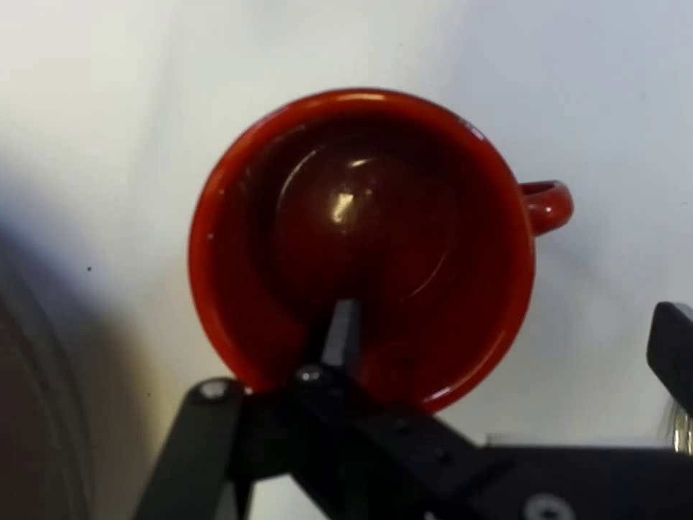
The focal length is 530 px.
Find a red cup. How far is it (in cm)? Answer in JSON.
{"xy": [365, 206], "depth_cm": 20.4}
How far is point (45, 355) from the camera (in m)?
0.18
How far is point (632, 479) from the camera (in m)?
0.09
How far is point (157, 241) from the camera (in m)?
0.22
